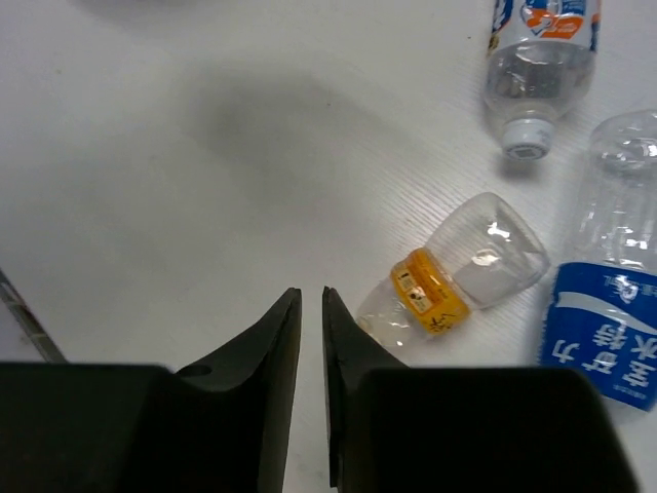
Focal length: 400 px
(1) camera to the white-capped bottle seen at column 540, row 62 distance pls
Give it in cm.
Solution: 24.7 cm.
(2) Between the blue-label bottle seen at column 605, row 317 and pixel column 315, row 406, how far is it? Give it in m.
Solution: Around 0.201 m, point to point.
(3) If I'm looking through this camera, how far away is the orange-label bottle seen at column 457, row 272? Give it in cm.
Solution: The orange-label bottle seen at column 457, row 272 sits about 27.2 cm away.
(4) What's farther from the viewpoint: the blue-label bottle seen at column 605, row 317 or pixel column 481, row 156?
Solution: Pixel column 481, row 156 is deeper.
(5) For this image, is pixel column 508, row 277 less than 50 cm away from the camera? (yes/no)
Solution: Yes
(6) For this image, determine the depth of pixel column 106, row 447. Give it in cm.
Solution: Depth: 3.0 cm.
